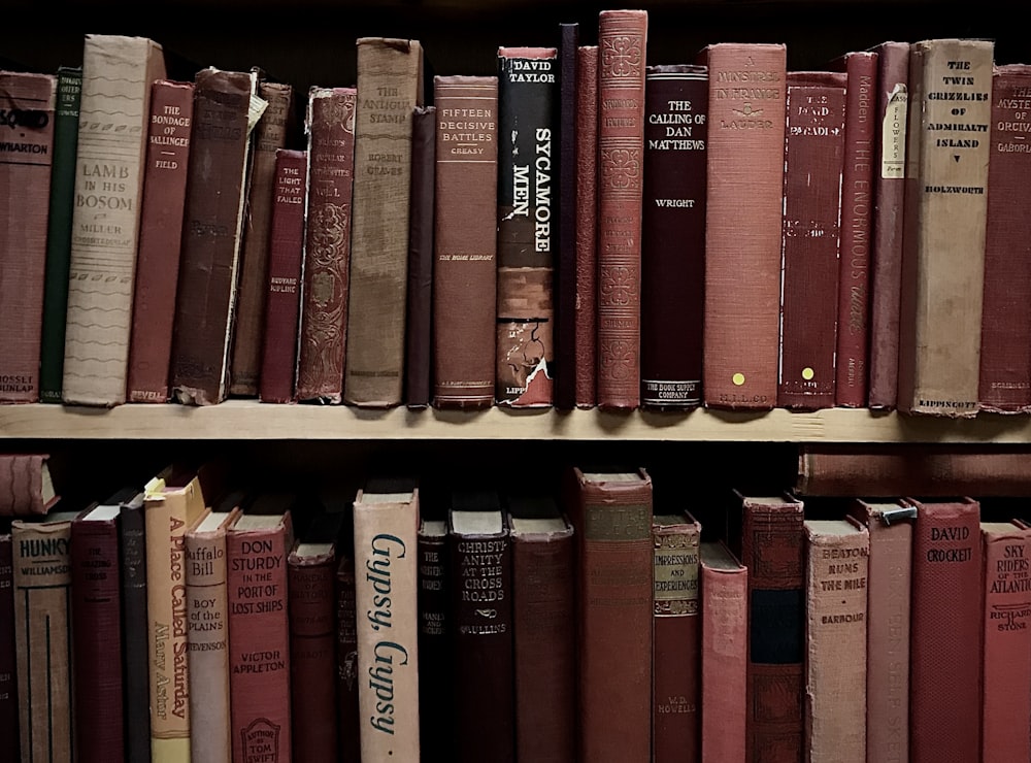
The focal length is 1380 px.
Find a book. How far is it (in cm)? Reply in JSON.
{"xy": [622, 202], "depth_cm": 78.3}
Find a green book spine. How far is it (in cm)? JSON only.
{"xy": [58, 233], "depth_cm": 79.6}
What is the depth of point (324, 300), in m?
0.798
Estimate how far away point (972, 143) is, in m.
0.777
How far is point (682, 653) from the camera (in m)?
0.821
